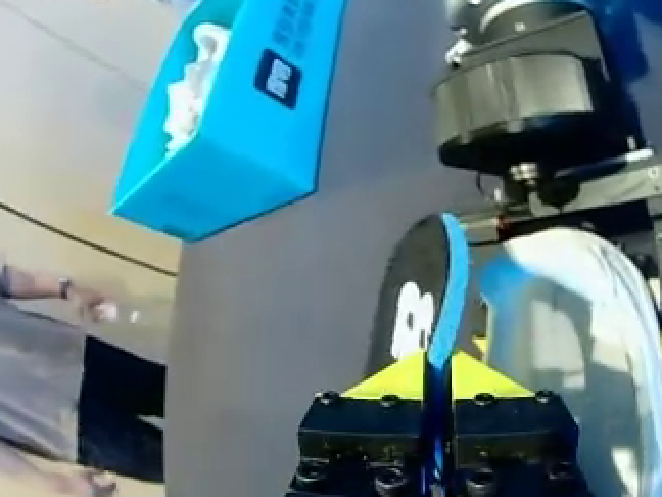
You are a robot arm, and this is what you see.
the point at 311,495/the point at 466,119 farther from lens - The point at 466,119.
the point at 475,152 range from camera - 14 cm.
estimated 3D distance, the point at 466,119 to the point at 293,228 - 33 cm.
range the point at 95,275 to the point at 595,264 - 171 cm.
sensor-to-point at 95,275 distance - 151 cm.
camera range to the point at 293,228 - 46 cm.
